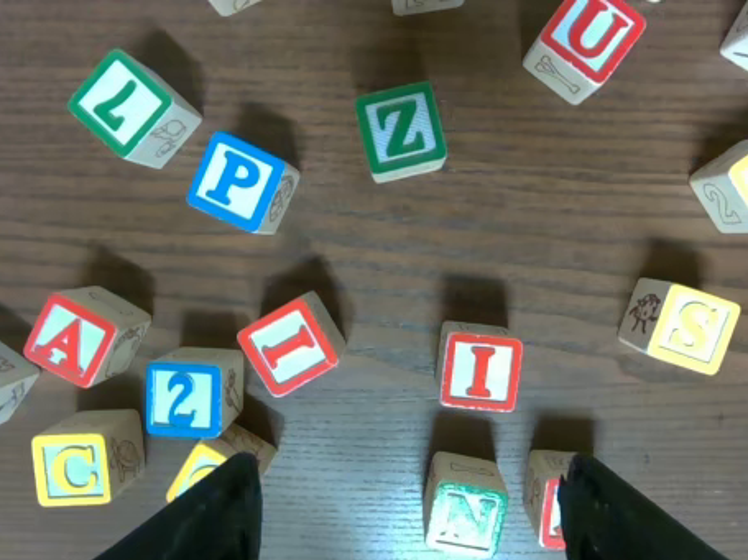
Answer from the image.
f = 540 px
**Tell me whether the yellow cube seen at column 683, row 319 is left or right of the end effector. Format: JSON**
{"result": "right"}

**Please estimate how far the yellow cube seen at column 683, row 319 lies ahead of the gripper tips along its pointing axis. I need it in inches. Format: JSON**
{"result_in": 4.4}

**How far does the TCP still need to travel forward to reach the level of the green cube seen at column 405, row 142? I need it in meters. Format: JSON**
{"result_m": 0.134}

